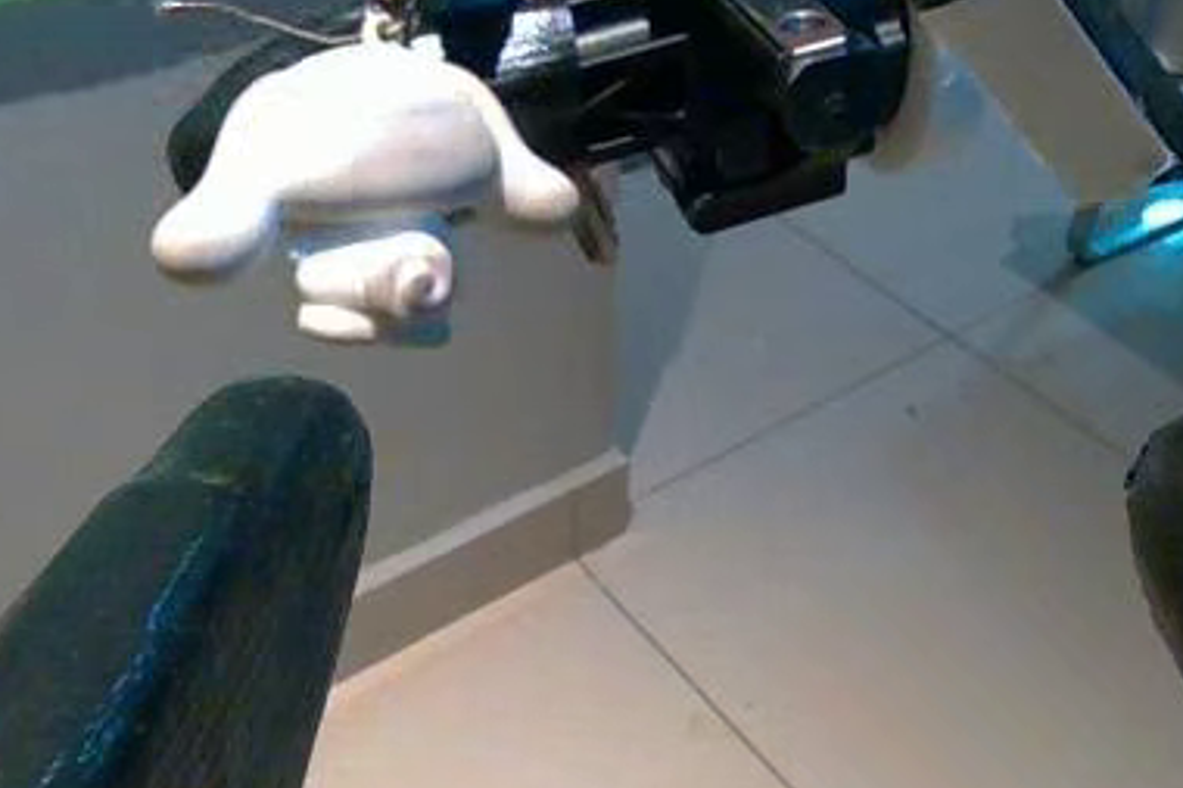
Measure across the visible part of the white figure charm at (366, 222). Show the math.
True size ≈ 3.6 cm
Endpoints: (245, 90), (448, 310)
Size in the image = √((448 - 245)² + (310 - 90)²) = 299 px
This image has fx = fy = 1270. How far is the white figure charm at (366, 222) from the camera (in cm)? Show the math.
Depth = focal length × true size / size in the image = 1270 × 3.6 / 299 = 15.3 cm
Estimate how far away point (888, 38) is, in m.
0.167
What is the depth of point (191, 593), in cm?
6.9
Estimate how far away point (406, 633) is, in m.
1.020
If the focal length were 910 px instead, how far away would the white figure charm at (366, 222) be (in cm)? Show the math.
Depth = focal length × true size / size in the image = 910 × 3.6 / 299 = 11.0 cm
